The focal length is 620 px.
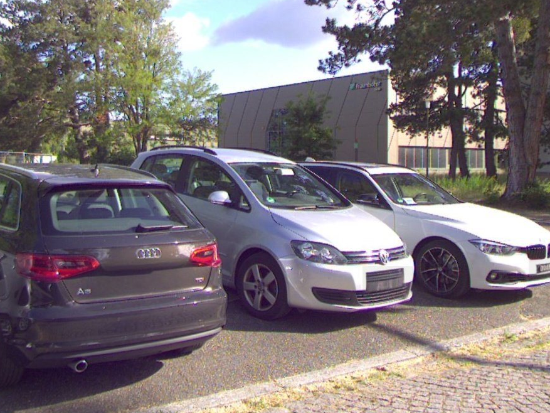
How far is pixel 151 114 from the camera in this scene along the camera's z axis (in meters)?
42.7

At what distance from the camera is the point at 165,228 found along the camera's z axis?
4.28 m

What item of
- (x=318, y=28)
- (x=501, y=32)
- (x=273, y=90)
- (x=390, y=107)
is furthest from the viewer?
(x=273, y=90)

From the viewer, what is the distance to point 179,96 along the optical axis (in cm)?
4716

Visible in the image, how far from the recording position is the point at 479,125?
43.5 meters

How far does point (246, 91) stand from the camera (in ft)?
247

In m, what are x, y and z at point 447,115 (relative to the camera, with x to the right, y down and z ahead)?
(11.37, -5.99, 43.62)

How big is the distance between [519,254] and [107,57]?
3923 centimetres

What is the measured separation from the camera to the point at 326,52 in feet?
83.4

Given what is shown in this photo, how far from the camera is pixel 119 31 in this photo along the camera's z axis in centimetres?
4974

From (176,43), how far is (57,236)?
47.8 m

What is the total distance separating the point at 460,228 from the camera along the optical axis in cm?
750

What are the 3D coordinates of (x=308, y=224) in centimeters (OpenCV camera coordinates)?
(30, 16, 601)

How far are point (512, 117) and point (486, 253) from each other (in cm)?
1505

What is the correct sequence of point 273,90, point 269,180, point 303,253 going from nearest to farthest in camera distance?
point 303,253 < point 269,180 < point 273,90

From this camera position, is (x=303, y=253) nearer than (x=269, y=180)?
Yes

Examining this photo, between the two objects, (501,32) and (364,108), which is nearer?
(501,32)

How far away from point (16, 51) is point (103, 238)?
47619 millimetres

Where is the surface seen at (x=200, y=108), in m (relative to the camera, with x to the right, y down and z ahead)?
(-5.33, -6.73, 43.69)

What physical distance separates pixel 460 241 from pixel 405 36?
10792 mm

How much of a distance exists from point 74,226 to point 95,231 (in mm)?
138

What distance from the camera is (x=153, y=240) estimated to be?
154 inches

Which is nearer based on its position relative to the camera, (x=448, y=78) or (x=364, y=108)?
(x=448, y=78)
